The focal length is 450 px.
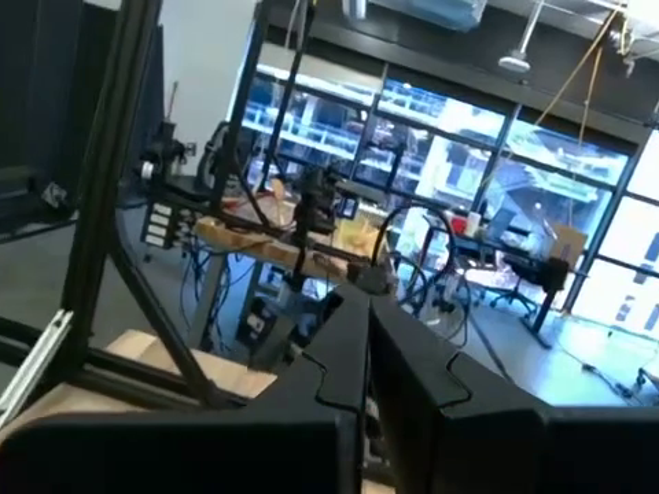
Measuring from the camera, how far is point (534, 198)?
432.4cm

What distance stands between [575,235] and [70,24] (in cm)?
434.5

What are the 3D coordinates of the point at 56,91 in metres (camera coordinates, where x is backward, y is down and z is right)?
(-2.931, -1.029, -1.799)

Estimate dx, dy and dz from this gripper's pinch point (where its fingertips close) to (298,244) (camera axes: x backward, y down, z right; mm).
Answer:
(-1553, -26, -126)

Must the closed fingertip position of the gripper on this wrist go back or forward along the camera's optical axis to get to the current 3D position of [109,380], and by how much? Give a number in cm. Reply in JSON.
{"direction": "forward", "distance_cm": 52.3}

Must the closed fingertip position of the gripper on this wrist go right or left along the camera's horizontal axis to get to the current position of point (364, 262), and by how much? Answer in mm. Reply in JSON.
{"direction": "right", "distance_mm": 121}

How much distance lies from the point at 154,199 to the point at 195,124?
215.0 cm

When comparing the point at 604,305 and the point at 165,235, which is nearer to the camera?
the point at 165,235

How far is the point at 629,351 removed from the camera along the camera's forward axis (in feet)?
13.903

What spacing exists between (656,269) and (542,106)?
196.8 cm

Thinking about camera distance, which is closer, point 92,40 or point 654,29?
point 92,40

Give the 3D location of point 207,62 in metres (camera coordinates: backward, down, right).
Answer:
(-3.581, -1.485, -0.977)

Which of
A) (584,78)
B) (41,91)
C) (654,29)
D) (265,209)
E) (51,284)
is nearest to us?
(265,209)

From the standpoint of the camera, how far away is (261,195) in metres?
1.918

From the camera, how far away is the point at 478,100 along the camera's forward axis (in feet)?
13.814

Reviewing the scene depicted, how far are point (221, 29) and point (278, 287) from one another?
2118mm

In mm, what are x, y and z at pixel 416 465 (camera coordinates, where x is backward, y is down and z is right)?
(-70, 34, 14)

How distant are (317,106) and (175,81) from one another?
1.348 m

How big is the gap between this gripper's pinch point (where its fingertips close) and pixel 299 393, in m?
0.049

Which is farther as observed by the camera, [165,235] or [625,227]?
[625,227]

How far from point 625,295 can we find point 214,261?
4368 millimetres

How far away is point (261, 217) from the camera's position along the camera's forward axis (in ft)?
5.649

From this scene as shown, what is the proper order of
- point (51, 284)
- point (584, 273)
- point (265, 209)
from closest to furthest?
point (265, 209), point (51, 284), point (584, 273)

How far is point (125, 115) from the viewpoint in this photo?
54.3 centimetres

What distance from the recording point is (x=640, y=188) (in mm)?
4243

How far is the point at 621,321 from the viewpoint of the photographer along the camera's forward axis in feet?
14.635

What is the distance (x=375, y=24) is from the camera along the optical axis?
164.28 inches
